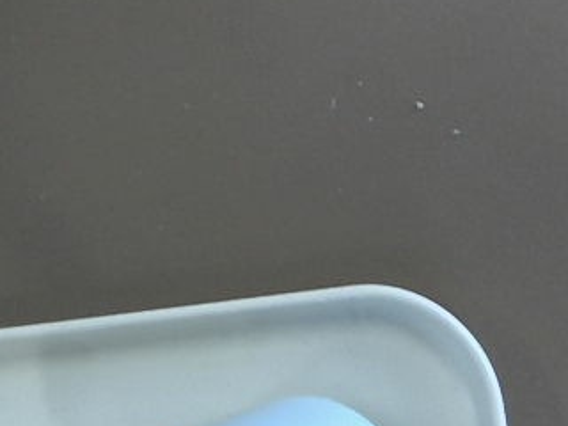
Operator: What depth does the camera see point (x=197, y=315) at?
Robot: Looks like 0.239 meters.
Operator: Give the depth of point (x=201, y=0) relative to the camera.
Robot: Looks like 0.246 meters.
Operator: Give the 3D distance separating point (x=448, y=389) and point (x=478, y=20).
Robot: I'd say 0.105 meters.
